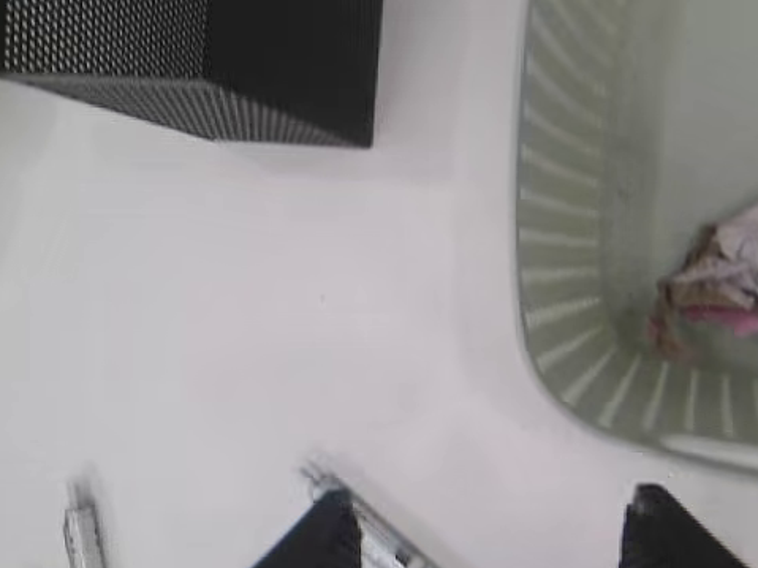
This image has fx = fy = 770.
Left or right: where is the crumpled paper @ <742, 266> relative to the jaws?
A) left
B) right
B) right

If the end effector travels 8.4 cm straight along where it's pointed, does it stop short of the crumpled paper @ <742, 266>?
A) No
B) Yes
B) Yes

